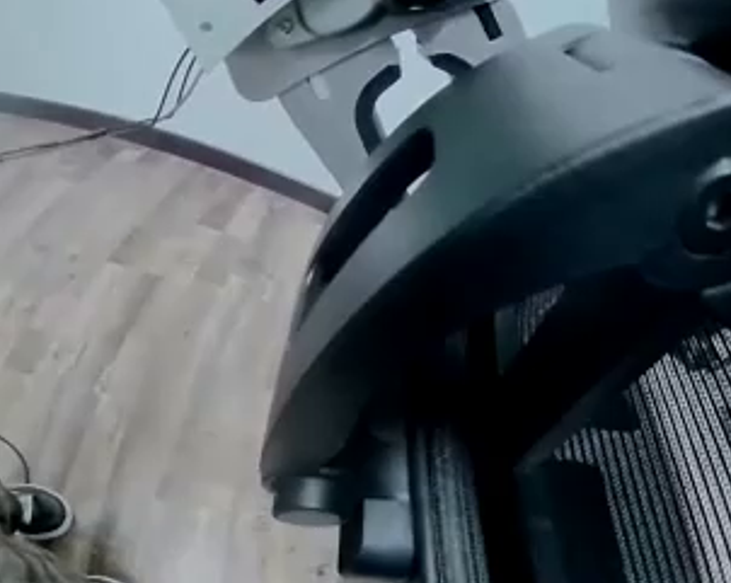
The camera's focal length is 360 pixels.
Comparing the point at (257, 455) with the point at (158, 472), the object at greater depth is the point at (257, 455).
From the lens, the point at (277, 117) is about 1.533 m away.
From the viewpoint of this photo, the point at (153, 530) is 0.672 m away.
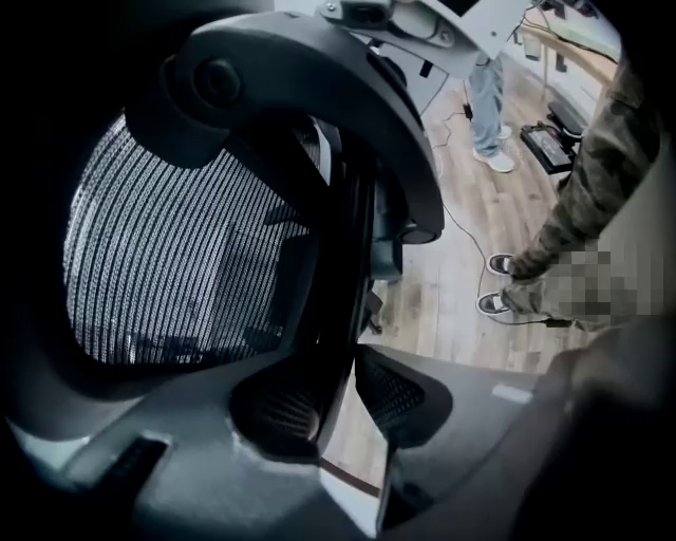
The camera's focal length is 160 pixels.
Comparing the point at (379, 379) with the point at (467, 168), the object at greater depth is the point at (467, 168).
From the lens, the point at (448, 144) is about 0.839 m away.
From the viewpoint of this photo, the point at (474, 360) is 0.585 m away.
